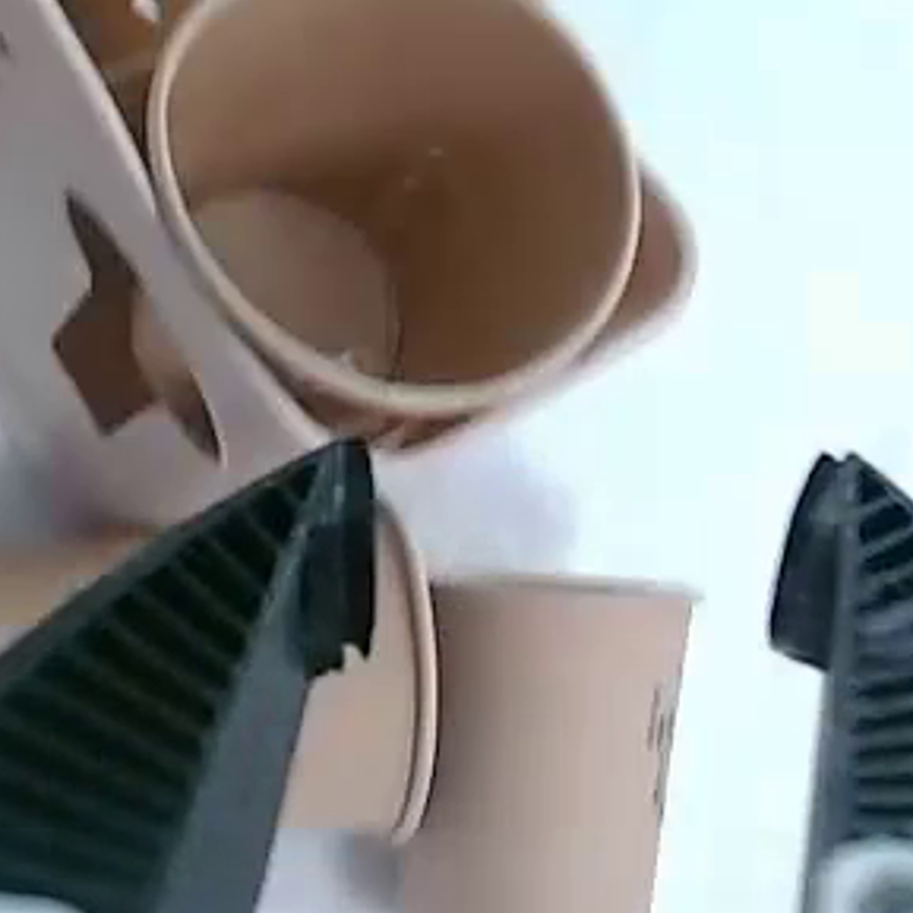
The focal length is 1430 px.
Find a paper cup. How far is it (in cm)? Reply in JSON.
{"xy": [529, 864], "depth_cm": 28.1}
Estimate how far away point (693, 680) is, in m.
0.38
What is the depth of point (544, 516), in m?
0.38
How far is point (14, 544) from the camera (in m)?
0.32
